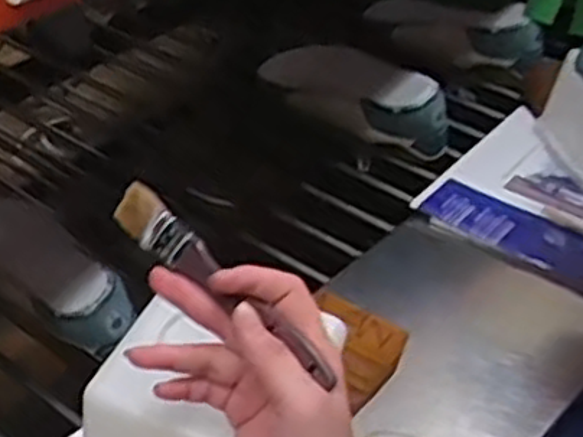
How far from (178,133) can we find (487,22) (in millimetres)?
440

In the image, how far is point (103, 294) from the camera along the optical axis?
0.74 m

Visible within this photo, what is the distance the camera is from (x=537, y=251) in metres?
0.97

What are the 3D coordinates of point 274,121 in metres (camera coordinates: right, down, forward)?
(-0.028, -0.127, 1.233)

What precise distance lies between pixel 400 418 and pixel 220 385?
0.952ft

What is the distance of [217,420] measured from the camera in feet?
1.68

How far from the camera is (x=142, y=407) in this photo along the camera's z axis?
0.52 meters

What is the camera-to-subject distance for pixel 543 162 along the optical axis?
3.630ft

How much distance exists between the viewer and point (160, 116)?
1.31 metres

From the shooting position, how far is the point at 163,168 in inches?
52.96

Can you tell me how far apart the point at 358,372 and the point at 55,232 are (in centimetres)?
31.1

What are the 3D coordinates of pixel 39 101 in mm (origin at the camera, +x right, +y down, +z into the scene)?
(-365, -172, 1266)

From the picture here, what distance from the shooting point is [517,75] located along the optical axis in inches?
53.52

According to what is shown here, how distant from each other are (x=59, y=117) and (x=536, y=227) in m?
0.67

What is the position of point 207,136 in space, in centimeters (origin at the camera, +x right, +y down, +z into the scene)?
(-12.6, -11.8, 130.6)

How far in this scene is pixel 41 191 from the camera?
1.32m

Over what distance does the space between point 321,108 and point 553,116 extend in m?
0.27

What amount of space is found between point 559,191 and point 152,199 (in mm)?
663
